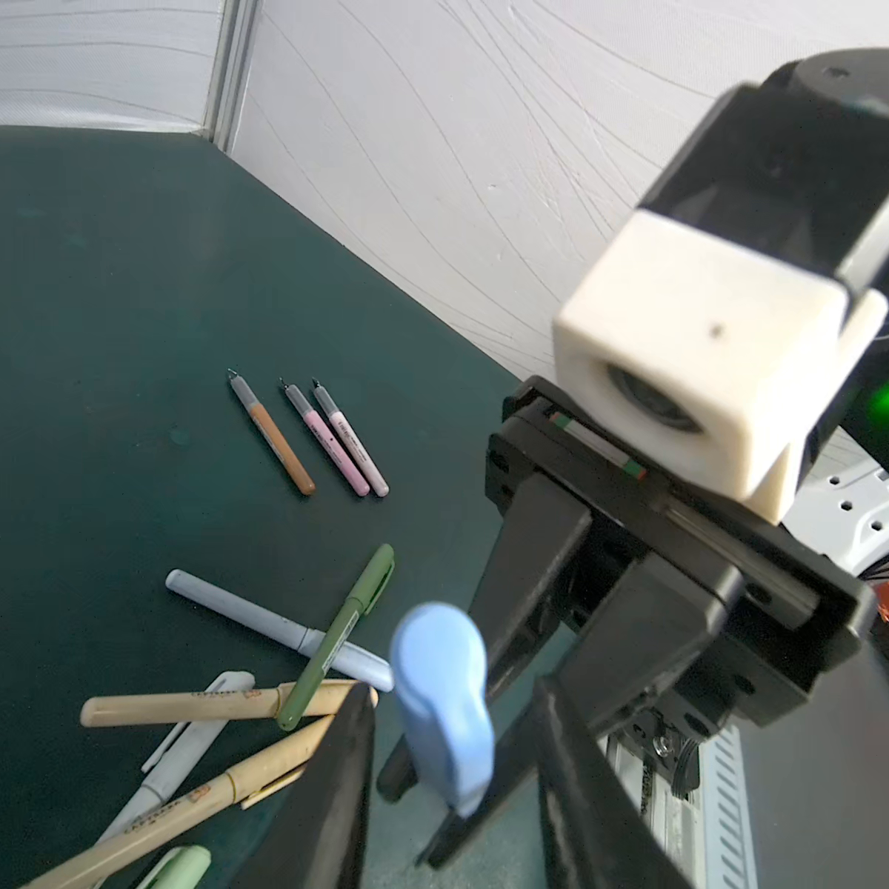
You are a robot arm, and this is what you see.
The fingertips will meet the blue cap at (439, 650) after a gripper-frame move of 1 millimeter left, 31 millimeters up and 13 millimeters back.
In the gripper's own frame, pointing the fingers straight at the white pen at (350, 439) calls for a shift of 78 millimeters left and 104 millimeters down.
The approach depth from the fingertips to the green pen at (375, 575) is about 190 millimeters.
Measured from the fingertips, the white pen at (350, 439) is 328 millimeters away.
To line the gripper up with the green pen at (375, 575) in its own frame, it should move 47 millimeters left and 140 millimeters down.
